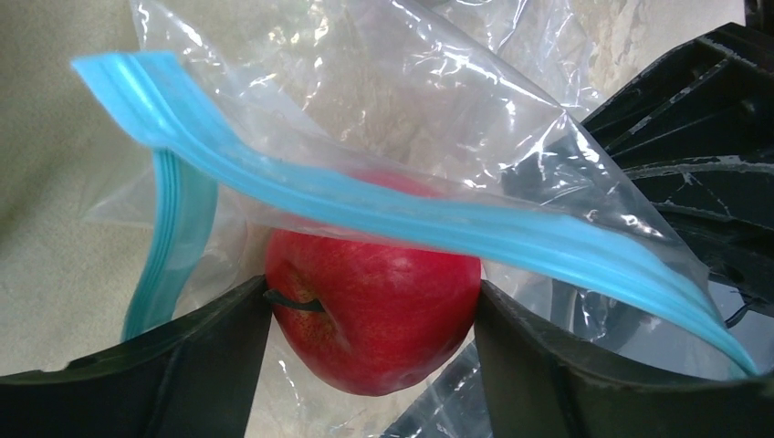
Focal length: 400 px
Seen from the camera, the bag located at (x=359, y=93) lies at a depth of 17 cm.
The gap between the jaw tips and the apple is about 4 cm.
